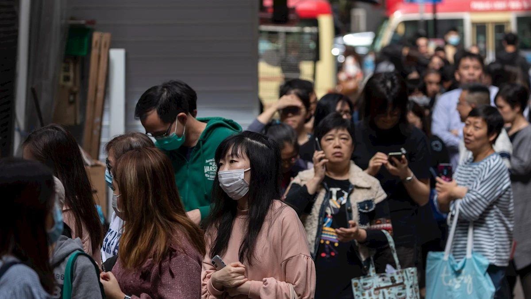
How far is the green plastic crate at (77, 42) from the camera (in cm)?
1433.1
